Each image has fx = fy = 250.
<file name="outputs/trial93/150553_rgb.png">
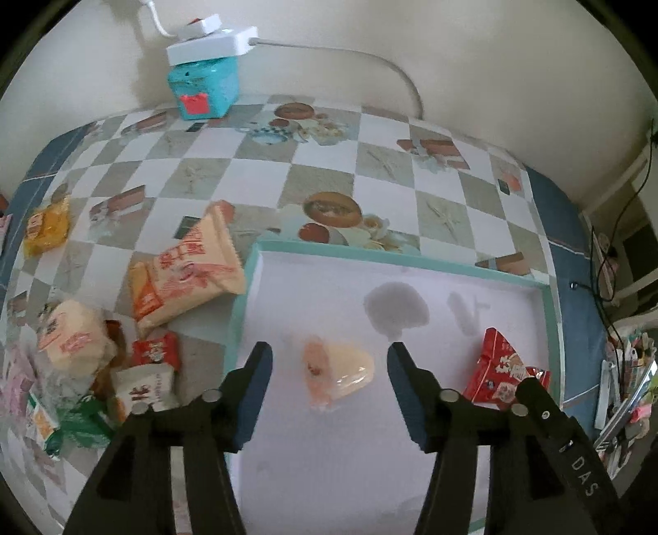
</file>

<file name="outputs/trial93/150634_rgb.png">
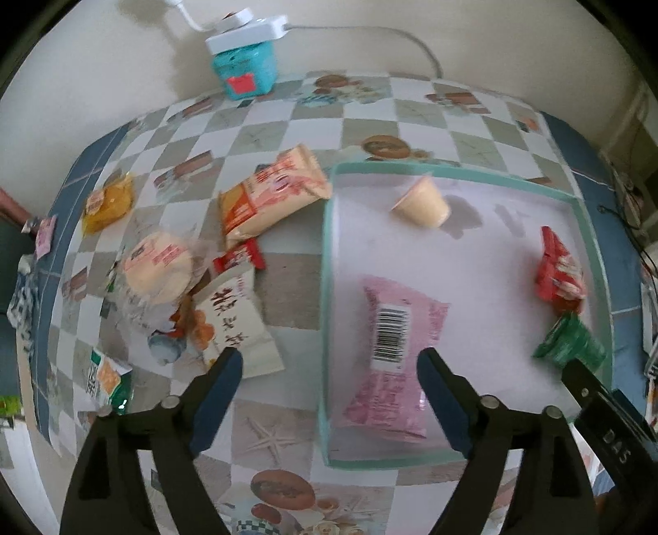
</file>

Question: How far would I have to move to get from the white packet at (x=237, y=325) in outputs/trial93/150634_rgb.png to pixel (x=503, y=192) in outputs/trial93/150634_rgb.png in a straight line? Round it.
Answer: Close to 0.28 m.

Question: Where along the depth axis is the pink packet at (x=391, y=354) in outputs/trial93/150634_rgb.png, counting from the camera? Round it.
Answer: The depth is 0.14 m.

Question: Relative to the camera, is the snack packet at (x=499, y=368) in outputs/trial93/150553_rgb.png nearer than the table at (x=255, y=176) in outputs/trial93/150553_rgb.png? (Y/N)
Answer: Y.

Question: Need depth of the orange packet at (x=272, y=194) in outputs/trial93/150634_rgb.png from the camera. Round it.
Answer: Approximately 0.18 m.

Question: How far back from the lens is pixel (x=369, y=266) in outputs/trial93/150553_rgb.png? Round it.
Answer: Close to 0.19 m.

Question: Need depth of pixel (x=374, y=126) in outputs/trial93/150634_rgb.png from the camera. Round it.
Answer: The depth is 0.25 m.

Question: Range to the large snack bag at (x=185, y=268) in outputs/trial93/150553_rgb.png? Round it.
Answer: Approximately 0.14 m.

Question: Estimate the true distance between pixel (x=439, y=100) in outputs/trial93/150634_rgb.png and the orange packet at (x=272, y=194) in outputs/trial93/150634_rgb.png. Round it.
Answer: About 0.29 m apart.

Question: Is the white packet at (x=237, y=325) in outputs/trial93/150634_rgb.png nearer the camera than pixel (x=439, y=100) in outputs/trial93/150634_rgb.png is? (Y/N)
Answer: Y.

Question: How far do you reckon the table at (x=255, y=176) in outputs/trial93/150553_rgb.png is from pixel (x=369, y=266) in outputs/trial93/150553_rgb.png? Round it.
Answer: roughly 0.14 m

